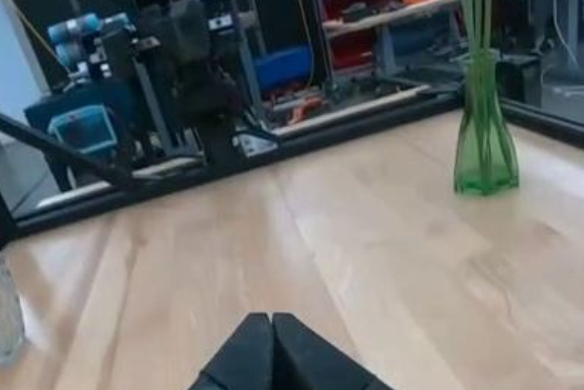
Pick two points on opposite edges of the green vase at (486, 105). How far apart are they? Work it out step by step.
Physical size ≈ 12.8 cm
Edges: (486, 54), (486, 195)
Size in the image = 195 - 54 = 141 px
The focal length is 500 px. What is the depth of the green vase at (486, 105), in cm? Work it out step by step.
Depth = focal length · physical size / size in the image = 500 · 12.8 / 141 = 45.4 cm
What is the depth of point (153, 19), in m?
0.54
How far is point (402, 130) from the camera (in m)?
0.70
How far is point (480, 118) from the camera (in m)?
0.45
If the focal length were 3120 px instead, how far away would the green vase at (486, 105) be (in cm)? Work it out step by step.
Depth = focal length · physical size / size in the image = 3120 · 12.8 / 141 = 283.2 cm
